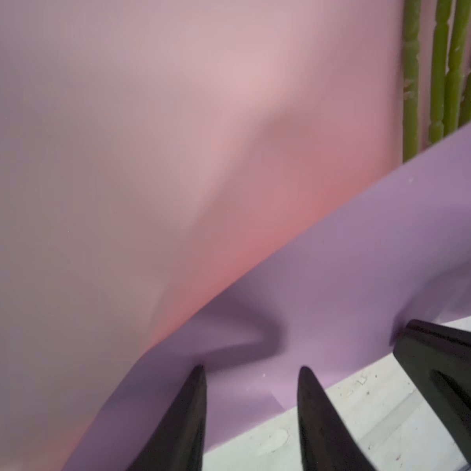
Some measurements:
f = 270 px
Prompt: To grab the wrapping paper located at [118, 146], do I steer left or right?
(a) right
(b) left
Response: b

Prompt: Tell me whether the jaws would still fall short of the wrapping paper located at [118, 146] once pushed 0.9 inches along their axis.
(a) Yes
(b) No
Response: b

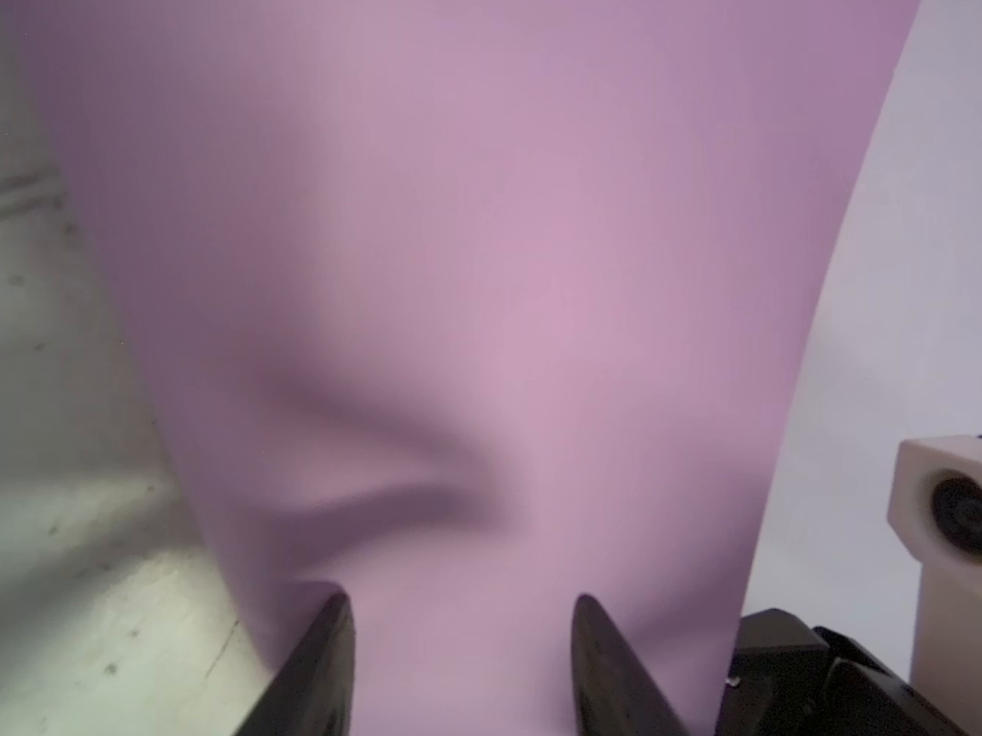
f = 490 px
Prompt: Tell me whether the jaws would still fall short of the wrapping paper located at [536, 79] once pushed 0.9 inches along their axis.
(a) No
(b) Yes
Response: a

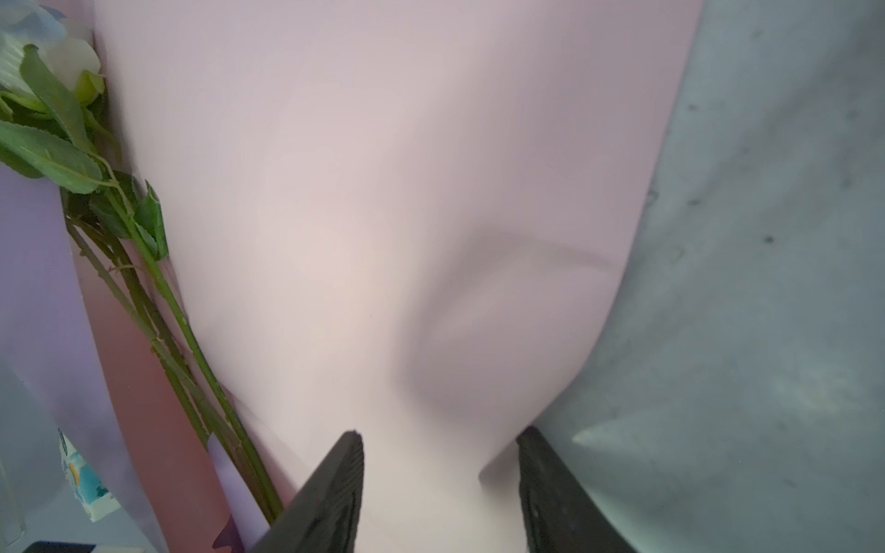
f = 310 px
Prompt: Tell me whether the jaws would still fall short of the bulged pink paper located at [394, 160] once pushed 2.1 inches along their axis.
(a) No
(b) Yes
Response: a

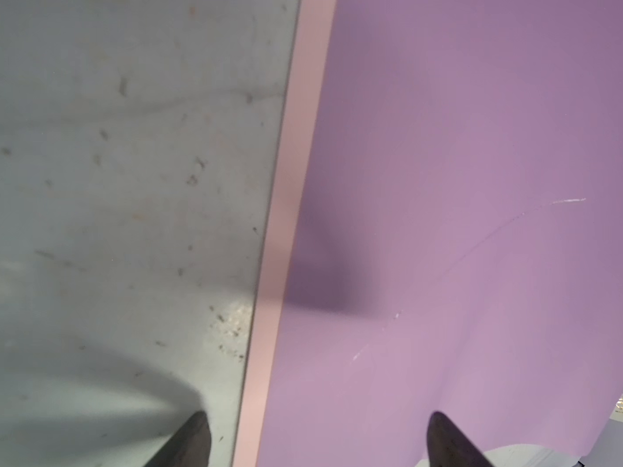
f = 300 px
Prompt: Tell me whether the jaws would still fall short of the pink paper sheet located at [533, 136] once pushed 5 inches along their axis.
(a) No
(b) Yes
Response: a

